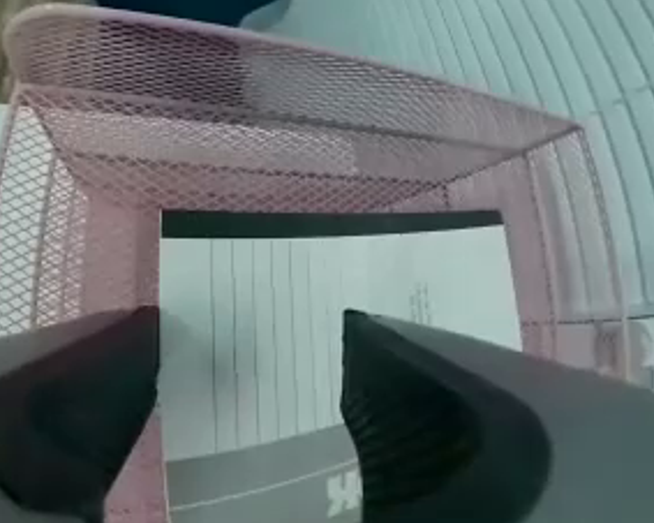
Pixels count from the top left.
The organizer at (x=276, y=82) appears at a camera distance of 11.6cm.
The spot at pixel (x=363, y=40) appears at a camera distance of 45.2cm.
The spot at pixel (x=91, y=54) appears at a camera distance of 8.1cm.
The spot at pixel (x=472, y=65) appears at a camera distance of 31.8cm.
